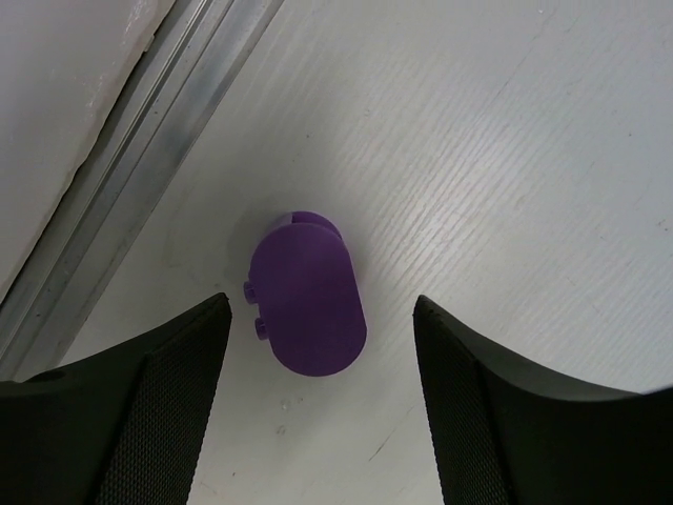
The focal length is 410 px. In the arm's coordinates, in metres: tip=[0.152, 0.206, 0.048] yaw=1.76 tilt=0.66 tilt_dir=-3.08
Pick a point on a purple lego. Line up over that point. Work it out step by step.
Purple lego: pixel (302, 286)
Spot straight below the gripper: (318, 300)
Offset right in the picture ~ -0.006 m
Offset up in the picture ~ 0.006 m
Picture right, in the arm's axes = (cos(yaw), sin(yaw)) = (cos(1.76), sin(1.76)) = (-0.188, 0.982)
Picture up, in the arm's axes = (-sin(yaw), cos(yaw)) = (-0.982, -0.188)
Move = offset right * picture right + offset up * picture up = -0.006 * (-0.188, 0.982) + 0.006 * (-0.982, -0.188) = (-0.005, -0.007) m
New position = tip + move = (0.152, 0.206) + (-0.005, -0.007) = (0.147, 0.199) m
Length of the move = sqrt((-0.005)**2 + (-0.007)**2) = 0.009 m
Lined up before the move (within 0.02 m)? 0.009 < 0.02, so yes
